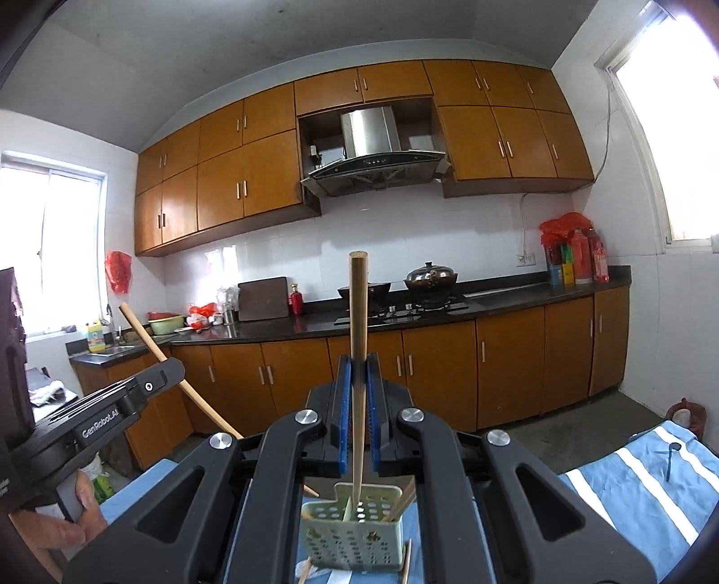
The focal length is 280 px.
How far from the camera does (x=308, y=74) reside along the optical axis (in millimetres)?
1527

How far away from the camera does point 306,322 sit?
1624mm

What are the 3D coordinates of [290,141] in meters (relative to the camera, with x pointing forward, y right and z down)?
(1.528, -0.437, -0.943)

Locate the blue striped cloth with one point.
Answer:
(629, 484)

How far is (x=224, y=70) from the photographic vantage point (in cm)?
142.5

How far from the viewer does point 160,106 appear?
4.762 feet

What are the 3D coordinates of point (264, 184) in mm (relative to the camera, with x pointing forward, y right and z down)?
(1566, -594, -667)

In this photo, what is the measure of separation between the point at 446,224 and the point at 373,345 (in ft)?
3.27

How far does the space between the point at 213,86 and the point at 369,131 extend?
142.2cm

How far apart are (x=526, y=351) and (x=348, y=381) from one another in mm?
1468

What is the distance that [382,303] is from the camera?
1587 millimetres

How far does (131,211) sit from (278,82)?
5.286ft

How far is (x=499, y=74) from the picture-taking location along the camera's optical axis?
1.31 meters

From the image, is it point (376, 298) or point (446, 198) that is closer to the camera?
point (376, 298)

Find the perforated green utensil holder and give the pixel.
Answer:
(354, 534)

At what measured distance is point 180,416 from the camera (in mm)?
1473

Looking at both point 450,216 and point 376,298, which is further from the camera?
point 450,216

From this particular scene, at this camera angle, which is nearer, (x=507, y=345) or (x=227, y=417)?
(x=507, y=345)

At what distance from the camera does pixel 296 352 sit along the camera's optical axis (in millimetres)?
1397
